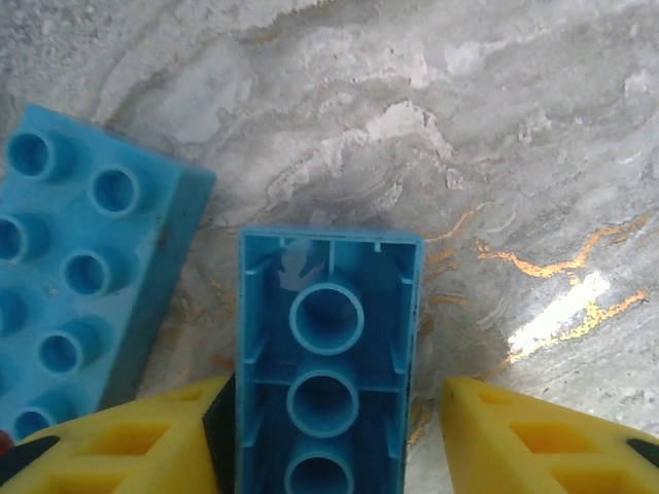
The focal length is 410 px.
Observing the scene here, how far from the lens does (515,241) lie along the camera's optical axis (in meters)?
0.090

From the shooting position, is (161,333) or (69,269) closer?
(69,269)

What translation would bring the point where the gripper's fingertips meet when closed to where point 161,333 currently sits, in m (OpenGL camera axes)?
(-0.043, 0.014, -0.004)

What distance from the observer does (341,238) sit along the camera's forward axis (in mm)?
72

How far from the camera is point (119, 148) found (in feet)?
0.237

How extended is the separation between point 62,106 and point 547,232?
113 millimetres

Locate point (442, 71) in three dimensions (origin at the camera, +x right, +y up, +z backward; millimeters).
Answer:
(23, 38, -86)

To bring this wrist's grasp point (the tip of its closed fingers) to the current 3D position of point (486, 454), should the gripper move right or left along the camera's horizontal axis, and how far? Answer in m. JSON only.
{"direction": "right", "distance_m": 0.023}

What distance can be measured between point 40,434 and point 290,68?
8.2cm

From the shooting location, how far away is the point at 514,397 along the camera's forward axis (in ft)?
0.251

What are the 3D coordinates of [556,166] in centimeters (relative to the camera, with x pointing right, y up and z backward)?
(4.8, 1.8, -8.7)

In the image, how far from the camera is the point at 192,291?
0.095 metres

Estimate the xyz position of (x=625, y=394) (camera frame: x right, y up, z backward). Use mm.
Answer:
(68, -34, -93)

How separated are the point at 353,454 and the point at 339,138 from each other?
6.6cm

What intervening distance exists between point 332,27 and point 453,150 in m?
0.037

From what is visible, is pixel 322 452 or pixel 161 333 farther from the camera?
pixel 161 333

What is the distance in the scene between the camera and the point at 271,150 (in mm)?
90

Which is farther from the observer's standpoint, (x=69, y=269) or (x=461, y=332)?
(x=461, y=332)

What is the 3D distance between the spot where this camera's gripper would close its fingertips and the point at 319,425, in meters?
0.017

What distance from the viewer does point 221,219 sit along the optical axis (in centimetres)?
9.3

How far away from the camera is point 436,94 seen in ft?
0.285

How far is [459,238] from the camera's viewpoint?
0.090 metres
